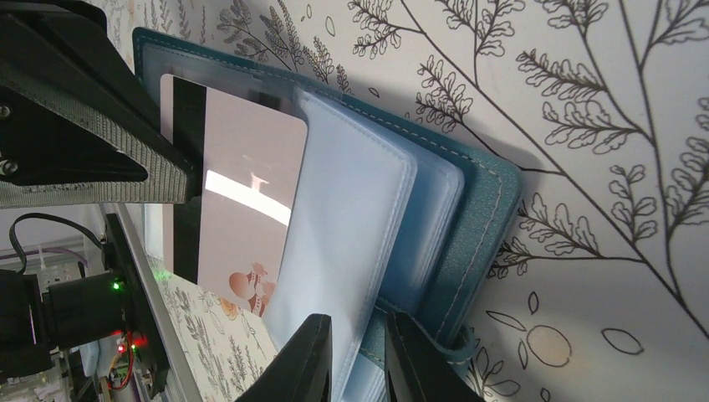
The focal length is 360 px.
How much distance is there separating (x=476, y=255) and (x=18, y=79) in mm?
142

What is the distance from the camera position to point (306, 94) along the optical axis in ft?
0.349

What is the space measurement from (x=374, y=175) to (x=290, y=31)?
75 mm

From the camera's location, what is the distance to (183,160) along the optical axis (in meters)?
0.128

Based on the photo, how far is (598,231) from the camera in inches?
2.65

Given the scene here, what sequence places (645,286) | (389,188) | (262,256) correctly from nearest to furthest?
(645,286) < (389,188) < (262,256)

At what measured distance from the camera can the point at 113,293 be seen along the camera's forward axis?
1.132 ft

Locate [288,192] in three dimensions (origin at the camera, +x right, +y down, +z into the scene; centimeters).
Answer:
(-2.2, -0.4, 11.6)

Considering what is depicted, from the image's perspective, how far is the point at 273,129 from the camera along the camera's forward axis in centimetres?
11.1

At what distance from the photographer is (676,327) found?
6.1 cm

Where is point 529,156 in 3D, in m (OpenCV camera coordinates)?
(0.036, -0.010, 0.075)

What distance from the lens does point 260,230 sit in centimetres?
12.6

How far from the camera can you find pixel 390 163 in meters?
0.083

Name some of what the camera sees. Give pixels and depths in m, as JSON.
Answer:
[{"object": "card holder", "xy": [478, 219], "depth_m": 0.077}, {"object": "pale black-striped card", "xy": [242, 201], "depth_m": 0.126}, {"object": "pale blue sleeve", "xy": [351, 218], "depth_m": 0.095}]

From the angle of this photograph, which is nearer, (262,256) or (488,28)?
(488,28)

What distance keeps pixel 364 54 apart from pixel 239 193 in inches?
2.46

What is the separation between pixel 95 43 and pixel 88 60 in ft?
0.036

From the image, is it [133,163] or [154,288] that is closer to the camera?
[133,163]
